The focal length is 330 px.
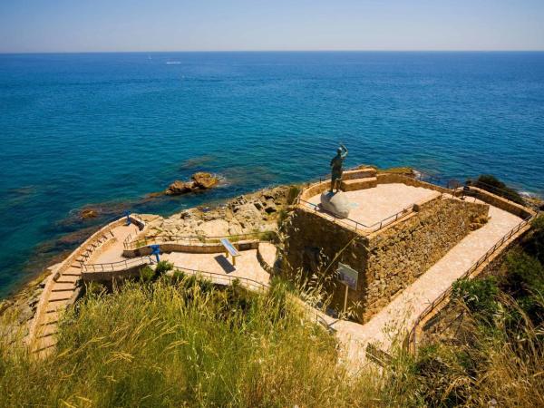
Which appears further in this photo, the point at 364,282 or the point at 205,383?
the point at 364,282

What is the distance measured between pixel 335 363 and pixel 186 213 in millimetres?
26977

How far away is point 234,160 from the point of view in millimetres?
46250

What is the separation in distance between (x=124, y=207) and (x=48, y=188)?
10.7 metres

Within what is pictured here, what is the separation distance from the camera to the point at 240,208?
30.5 meters

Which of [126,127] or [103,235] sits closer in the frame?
[103,235]

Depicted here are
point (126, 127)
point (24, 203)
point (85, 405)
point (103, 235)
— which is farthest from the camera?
point (126, 127)

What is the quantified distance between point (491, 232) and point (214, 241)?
16.1m

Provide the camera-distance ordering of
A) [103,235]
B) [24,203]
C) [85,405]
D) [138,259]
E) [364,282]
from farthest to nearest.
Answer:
[24,203] > [103,235] > [138,259] > [364,282] > [85,405]

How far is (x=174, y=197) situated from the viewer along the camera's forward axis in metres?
36.0

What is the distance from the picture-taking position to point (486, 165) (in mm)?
42094

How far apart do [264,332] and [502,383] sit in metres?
3.02

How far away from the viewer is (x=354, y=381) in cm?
492

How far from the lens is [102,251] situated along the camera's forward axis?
2172 centimetres

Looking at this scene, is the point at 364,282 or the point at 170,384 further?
the point at 364,282

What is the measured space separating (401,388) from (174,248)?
17126 millimetres

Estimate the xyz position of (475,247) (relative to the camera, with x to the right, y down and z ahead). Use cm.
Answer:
(1036, 224, 1702)

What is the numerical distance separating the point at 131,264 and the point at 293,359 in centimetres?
1672

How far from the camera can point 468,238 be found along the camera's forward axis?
1788 centimetres

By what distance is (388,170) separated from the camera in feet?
126

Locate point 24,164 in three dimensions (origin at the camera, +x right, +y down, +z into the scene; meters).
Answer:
(-31.72, -5.06, 42.91)

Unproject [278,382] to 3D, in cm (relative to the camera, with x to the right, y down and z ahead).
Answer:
(9, 229, 430)

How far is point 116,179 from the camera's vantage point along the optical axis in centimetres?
4016
